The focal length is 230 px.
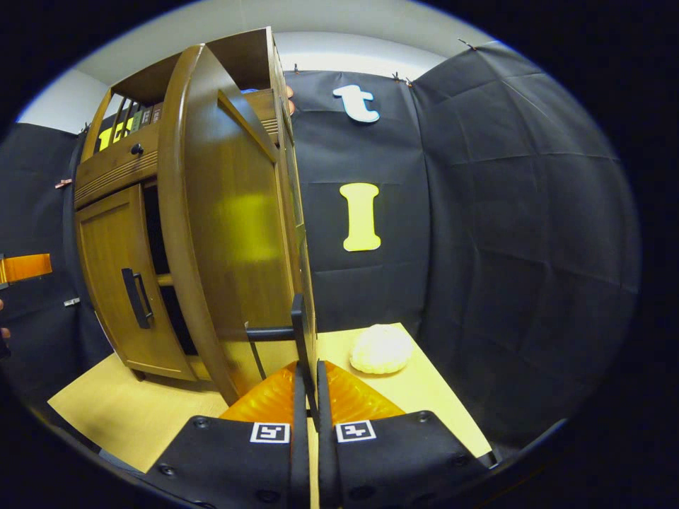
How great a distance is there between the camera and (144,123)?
42.1 centimetres

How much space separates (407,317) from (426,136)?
3.342 feet

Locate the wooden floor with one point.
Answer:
[134, 416]

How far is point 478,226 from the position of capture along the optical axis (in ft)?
2.444

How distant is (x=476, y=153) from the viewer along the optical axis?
0.669 metres

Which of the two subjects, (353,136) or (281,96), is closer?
(281,96)

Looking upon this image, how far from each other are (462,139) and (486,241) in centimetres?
46.7

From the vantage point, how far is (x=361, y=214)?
0.933 m

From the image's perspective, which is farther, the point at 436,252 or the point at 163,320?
the point at 436,252

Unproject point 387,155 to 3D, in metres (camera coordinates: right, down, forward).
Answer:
(0.229, -0.500, 0.919)

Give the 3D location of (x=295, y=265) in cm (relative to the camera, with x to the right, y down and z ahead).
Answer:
(-7.0, 2.0, 35.6)

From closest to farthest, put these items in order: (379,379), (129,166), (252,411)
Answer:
(252,411), (129,166), (379,379)

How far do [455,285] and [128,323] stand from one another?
1.136m

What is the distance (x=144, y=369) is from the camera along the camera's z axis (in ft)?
1.132

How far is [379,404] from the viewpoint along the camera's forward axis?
0.081 meters

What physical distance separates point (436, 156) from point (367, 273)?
695 mm

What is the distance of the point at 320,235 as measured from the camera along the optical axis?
0.912m

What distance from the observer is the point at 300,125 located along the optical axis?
2.706 ft
